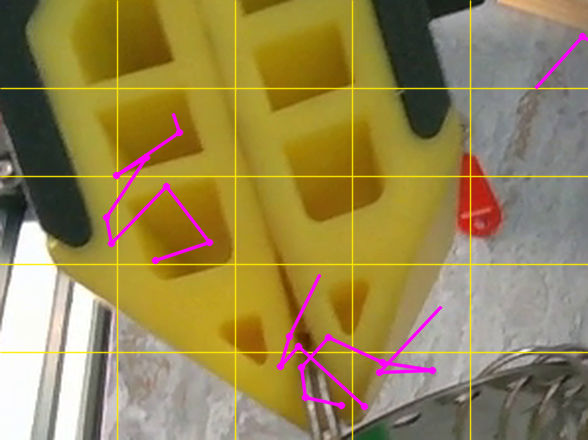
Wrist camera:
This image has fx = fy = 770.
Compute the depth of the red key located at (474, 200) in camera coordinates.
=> Its depth is about 33.8 centimeters.
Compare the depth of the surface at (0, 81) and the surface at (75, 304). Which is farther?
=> Looks like the surface at (75, 304).
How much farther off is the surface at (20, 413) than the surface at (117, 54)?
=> The surface at (20, 413) sits 22.0 centimeters further back.
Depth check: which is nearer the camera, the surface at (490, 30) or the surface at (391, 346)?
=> The surface at (391, 346) is nearer.
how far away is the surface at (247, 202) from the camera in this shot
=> That's 9.2 centimeters.
